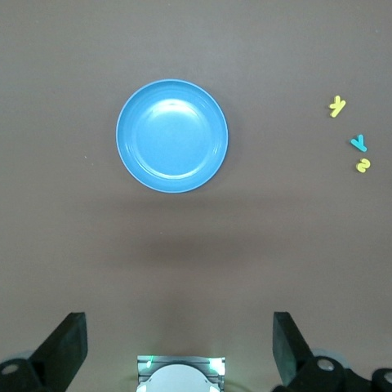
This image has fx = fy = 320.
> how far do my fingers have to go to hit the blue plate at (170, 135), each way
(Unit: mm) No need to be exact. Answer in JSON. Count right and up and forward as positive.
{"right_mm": -45, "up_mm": 141, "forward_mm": 422}
